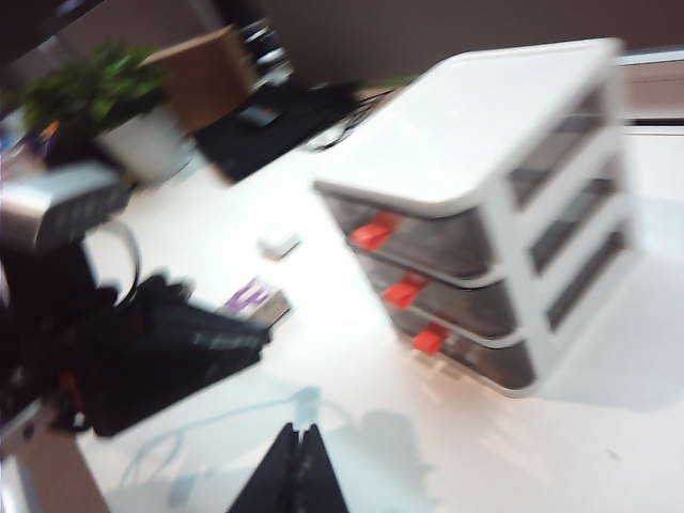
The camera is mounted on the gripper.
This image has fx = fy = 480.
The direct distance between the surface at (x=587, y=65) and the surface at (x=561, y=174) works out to 6.3 cm.
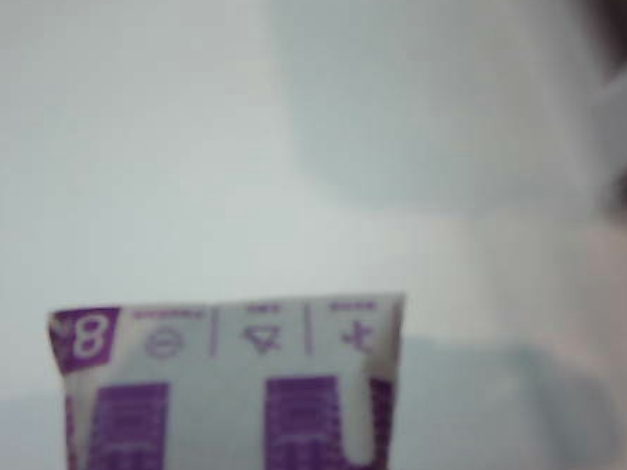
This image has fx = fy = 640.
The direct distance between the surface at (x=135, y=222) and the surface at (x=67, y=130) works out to 4.2 cm.
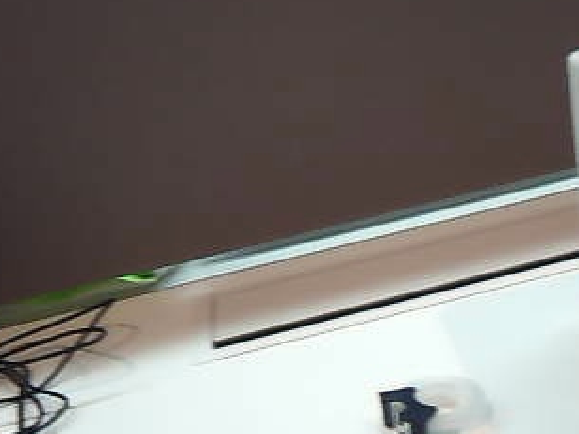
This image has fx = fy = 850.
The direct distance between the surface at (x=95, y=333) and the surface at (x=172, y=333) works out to 7.2 cm.
